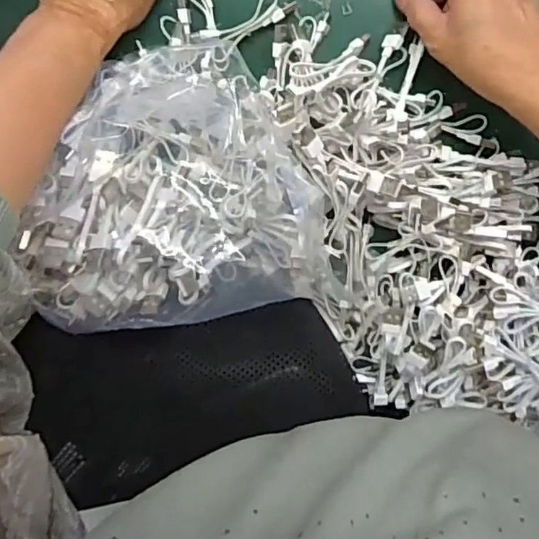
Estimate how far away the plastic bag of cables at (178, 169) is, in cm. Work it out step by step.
Edges: (19, 223), (326, 223)
Physical size ≈ 20.2 cm
Size in the image = 326 - 19 = 307 px
Focal length ≈ 560 px
Depth = focal length * physical size / size in the image = 560 * 20.2 / 307 = 36.8 cm
